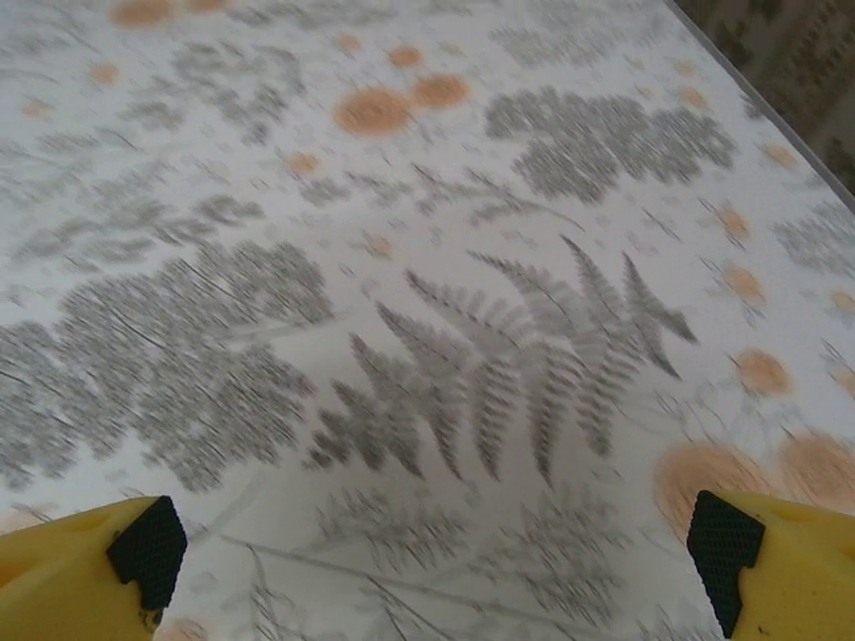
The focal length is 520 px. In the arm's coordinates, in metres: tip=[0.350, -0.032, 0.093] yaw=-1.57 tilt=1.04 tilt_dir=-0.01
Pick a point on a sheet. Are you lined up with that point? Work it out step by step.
Sheet: at (429, 290)
Going straight down, the gripper lands at: (433, 583)
Error right in the picture: about 0.000 m
Error up in the picture: about 0.110 m
Picture right, in the arm's axes = (cos(yaw), sin(yaw)) = (cos(-1.57), sin(-1.57)) = (0.001, -1.000)
Picture up, in the arm's axes = (-sin(yaw), cos(yaw)) = (1.000, 0.001)
Move = error right * picture right + error up * picture up = 0.000 * (0.001, -1.000) + 0.110 * (1.000, 0.001) = (0.110, 0.000) m
Target = tip + move = (0.350, -0.032) + (0.110, 0.000) = (0.460, -0.032) m
Length of the move = sqrt(0.110^2 + 0.000^2) = 0.110 m
Lined up (within 0.02 m)? 0.110 >= 0.02, so no
